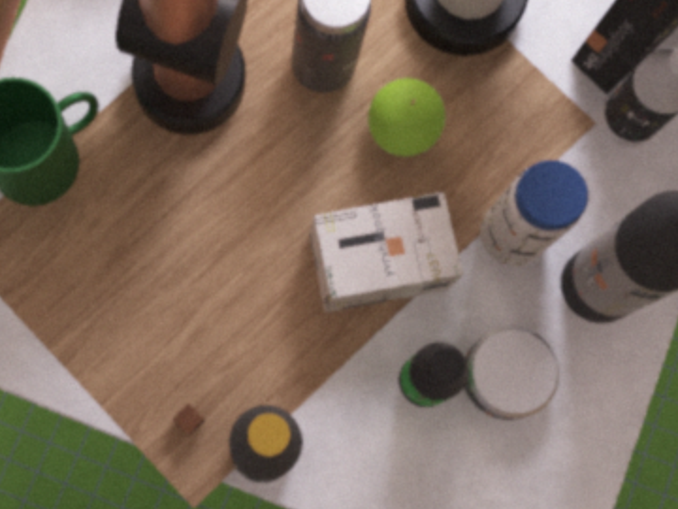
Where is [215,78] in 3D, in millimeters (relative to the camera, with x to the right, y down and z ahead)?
(-106, -152, 908)

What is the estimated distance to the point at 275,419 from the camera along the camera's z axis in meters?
0.756

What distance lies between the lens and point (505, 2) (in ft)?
3.499

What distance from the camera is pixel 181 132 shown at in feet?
3.390

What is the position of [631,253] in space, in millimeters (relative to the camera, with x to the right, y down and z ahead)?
(232, 0, 864)

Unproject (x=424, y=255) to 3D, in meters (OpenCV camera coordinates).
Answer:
(0.077, 0.001, 0.963)

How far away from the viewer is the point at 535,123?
1.078 meters

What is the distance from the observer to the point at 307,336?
100.6cm

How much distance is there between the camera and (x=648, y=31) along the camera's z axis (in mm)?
967

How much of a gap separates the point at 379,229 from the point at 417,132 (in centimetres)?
10.3

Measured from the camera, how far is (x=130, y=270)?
1005 mm

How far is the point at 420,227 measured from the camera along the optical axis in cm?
96.9

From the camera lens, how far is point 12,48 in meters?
1.047
